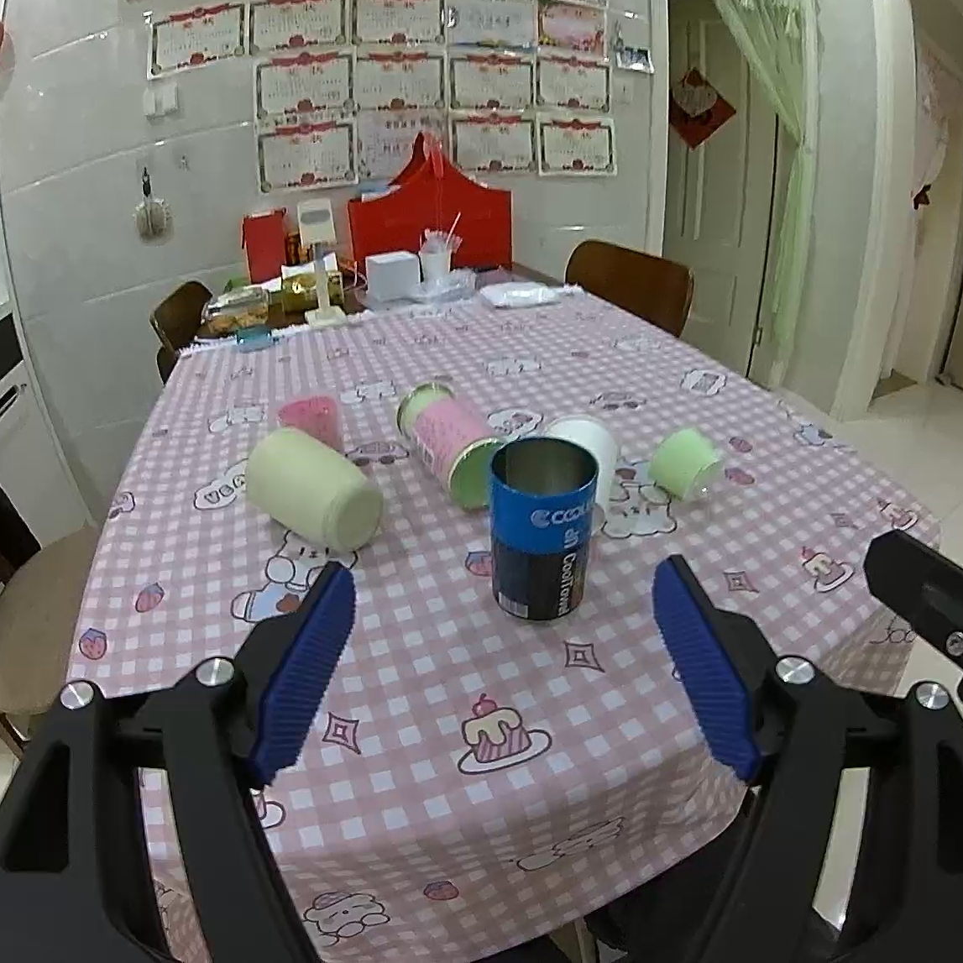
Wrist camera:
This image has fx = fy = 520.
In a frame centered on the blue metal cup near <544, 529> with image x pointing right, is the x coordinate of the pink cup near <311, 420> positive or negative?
negative
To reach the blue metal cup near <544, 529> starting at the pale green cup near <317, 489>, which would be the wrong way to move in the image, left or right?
left
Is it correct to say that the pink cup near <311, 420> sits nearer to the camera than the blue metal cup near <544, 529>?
no
